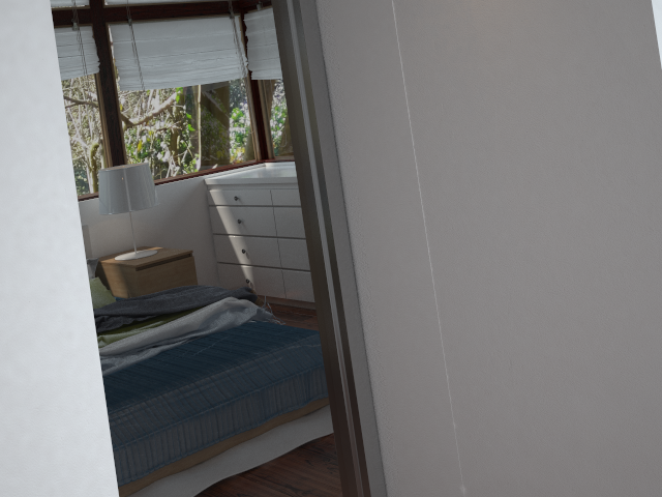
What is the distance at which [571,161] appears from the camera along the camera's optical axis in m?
1.62

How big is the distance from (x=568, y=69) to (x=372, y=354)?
0.83 metres

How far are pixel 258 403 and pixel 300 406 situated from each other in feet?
0.73

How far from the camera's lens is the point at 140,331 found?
4.59 metres

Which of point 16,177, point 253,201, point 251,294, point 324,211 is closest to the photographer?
point 16,177

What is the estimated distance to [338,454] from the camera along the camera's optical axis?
220 centimetres

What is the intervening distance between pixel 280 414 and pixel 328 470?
0.49 meters

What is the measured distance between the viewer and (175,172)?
261 inches

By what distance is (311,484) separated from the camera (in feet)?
11.6

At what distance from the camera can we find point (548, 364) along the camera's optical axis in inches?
69.6

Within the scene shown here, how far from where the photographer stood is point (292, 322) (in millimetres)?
5836

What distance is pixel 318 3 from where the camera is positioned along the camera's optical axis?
1979 millimetres

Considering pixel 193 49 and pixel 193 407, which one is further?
pixel 193 49

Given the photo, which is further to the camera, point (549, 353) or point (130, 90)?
point (130, 90)

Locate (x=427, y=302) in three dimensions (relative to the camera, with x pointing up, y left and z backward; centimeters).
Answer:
(-11, -20, -195)

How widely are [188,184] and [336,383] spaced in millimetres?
4600

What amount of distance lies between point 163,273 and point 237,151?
5.30ft

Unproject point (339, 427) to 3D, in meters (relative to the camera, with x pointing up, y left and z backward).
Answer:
(-0.39, -0.02, -2.16)

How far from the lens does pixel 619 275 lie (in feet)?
5.29

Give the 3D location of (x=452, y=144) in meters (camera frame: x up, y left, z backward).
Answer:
(0.21, -0.24, -1.80)

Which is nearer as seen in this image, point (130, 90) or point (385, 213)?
point (385, 213)

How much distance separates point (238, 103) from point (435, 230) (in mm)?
5304

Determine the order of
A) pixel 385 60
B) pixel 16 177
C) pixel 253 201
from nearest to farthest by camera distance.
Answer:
pixel 16 177 < pixel 385 60 < pixel 253 201
